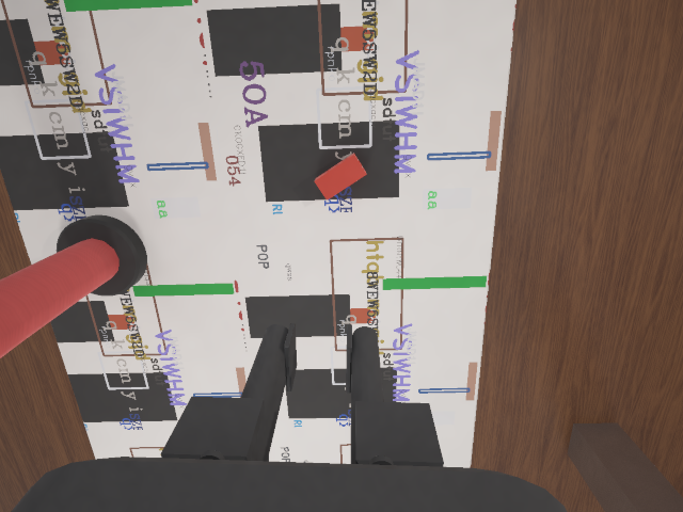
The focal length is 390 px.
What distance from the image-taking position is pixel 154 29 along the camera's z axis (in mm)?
361

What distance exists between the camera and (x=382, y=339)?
469 millimetres

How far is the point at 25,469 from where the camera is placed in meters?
1.446

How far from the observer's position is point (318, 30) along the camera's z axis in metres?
0.359

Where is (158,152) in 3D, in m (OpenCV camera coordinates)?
(-0.189, -0.107, 0.398)

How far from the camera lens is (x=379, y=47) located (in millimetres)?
363

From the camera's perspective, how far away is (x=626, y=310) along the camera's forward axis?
1.181 metres

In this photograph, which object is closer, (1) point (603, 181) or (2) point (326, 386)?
(2) point (326, 386)

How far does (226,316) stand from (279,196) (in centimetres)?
16.0

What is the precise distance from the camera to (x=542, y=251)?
1121 millimetres

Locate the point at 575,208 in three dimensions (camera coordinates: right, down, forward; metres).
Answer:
(0.653, -0.132, 1.078)

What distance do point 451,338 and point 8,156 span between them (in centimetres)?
52.6

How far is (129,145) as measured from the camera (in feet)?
1.302

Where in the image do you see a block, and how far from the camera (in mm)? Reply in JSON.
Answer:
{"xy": [340, 176], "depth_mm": 383}

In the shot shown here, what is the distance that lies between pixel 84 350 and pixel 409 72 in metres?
0.497

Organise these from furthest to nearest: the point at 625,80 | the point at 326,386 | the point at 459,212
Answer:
the point at 625,80
the point at 326,386
the point at 459,212

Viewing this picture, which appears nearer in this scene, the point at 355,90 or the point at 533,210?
the point at 355,90

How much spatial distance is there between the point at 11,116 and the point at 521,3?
3.380ft
